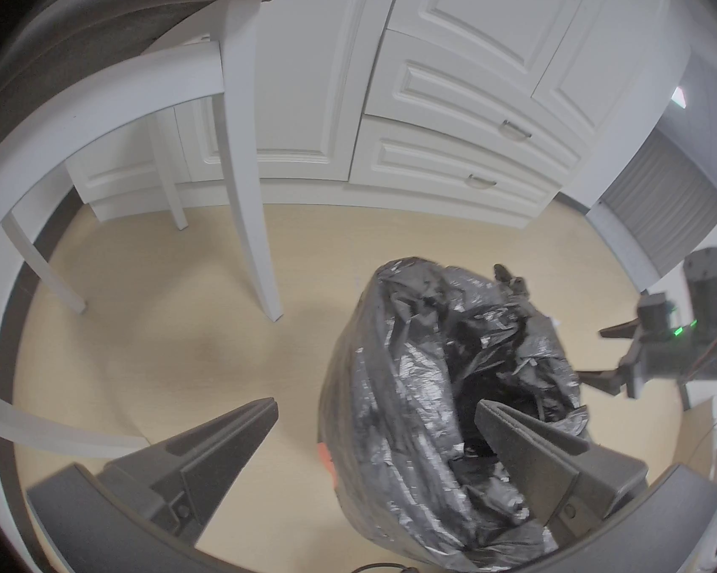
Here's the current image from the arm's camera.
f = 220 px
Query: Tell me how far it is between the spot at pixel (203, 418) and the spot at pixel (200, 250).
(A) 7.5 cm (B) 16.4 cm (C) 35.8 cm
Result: C
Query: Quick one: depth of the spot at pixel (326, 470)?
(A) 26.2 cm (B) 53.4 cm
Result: A
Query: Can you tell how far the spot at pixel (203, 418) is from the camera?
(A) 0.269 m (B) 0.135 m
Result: A
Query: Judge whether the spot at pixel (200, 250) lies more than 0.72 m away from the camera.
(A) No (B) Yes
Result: A
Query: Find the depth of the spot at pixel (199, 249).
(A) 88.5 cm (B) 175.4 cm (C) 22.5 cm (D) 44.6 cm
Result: D
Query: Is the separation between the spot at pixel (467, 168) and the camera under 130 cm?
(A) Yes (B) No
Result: A
